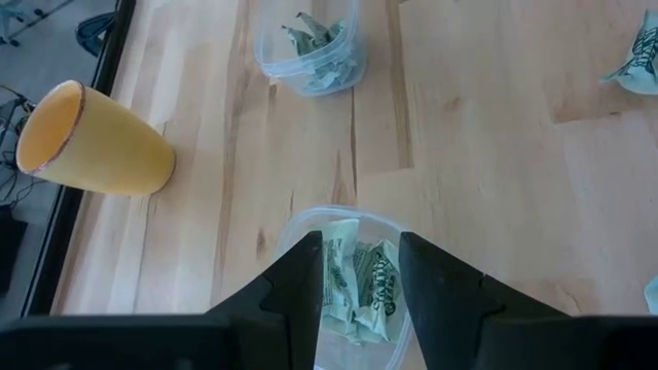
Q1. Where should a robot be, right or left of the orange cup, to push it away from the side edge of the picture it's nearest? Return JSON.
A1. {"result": "left"}

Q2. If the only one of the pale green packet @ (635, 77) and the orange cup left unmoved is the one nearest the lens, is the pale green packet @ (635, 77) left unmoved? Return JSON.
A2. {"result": "yes"}

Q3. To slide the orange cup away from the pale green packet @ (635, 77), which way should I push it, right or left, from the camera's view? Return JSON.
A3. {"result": "left"}

